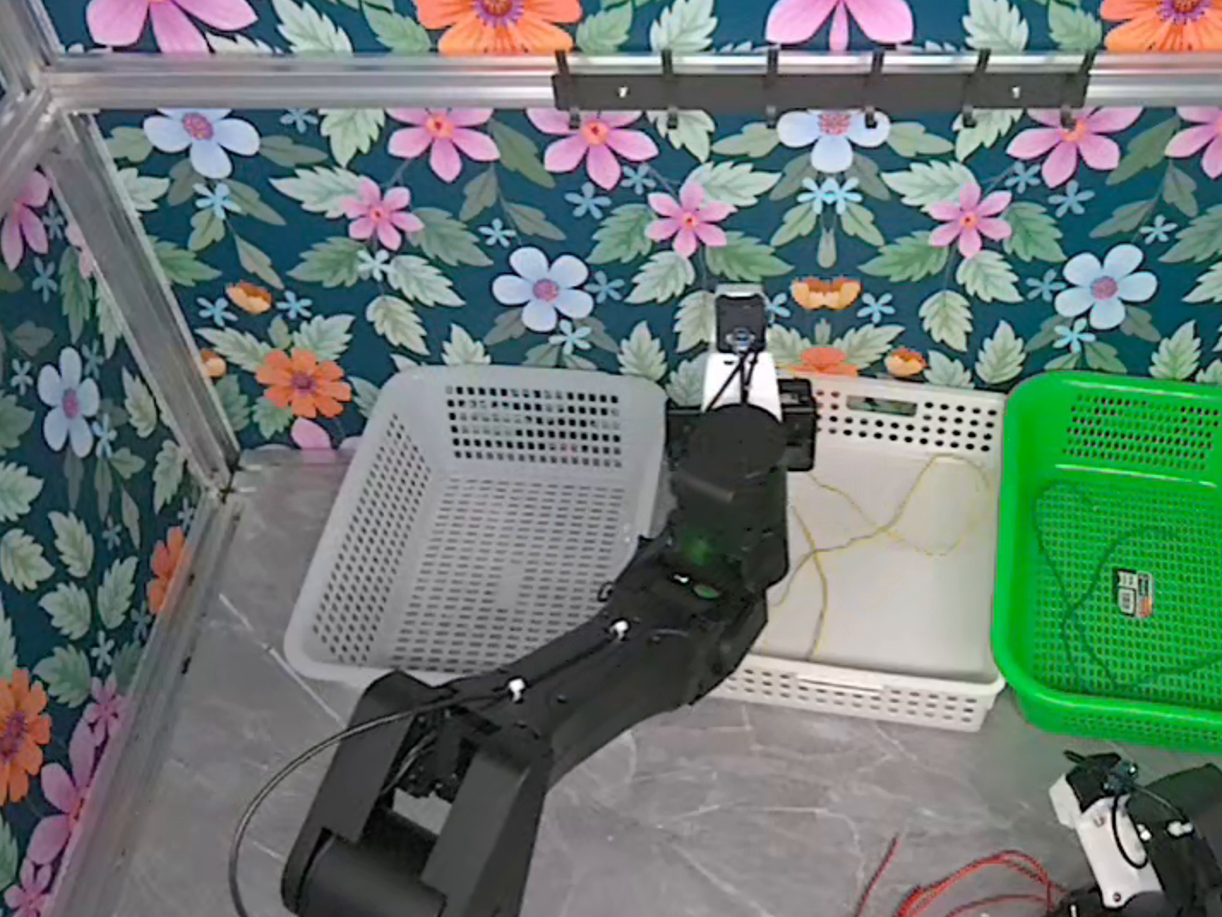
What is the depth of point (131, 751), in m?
1.071
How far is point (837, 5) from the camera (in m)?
0.919
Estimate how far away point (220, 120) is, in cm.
98.1
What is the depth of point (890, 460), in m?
1.202
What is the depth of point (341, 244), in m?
1.074
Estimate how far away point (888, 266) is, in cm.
110.5
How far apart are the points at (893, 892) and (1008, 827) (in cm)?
10.8
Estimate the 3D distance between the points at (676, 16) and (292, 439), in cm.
58.9
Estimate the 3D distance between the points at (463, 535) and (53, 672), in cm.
34.7
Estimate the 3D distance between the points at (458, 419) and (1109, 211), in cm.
60.9
